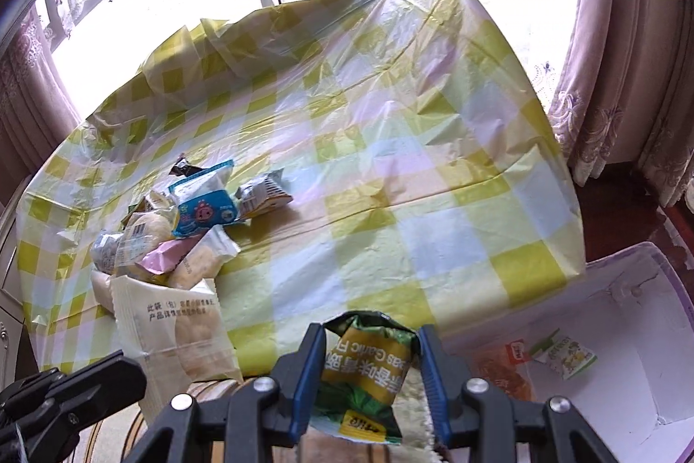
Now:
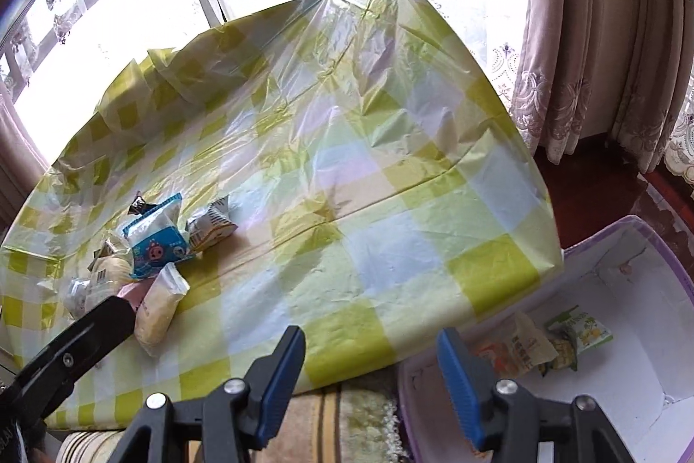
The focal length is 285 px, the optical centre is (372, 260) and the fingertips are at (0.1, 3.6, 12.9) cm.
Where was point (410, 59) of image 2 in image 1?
[470, 69]
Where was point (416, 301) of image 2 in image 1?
[461, 287]
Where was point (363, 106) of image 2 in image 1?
[419, 104]
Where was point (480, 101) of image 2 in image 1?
[532, 119]
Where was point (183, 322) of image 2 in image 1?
[226, 283]
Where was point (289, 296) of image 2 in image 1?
[343, 270]
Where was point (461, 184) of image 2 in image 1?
[506, 191]
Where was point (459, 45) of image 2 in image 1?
[517, 65]
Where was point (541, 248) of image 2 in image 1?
[570, 257]
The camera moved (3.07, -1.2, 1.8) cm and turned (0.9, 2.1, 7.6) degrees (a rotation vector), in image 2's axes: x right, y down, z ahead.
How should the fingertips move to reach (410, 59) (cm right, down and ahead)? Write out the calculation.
Match in image 1: (470, 69)
Lens distortion: too large to triangulate
Depth by eye ≈ 23.4 cm
Right of the camera ≈ 3.9 cm
Down from the camera ≈ -20.3 cm
From the fingertips = (right, down, depth) − fingertips = (3.9, -20.3, 23.4) − (0.1, 3.6, 12.9) = (3.8, -23.9, 10.5) cm
If I closed now, would that point be between the fingertips? no
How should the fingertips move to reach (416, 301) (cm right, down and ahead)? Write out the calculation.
Match in image 1: (461, 287)
Lens distortion: too large to triangulate
Depth by eye ≈ 18.0 cm
Right of the camera = (x − centre x) × depth ÷ focal length = (416 − 372) × 18.0 ÷ 285 = 2.8 cm
Down from the camera = (y − centre y) × depth ÷ focal length = (301 − 260) × 18.0 ÷ 285 = 2.6 cm
From the fingertips = (right, down, depth) − fingertips = (2.8, 2.6, 18.0) − (0.1, 3.6, 12.9) = (2.7, -1.0, 5.1) cm
If I closed now, would that point be between the fingertips? no
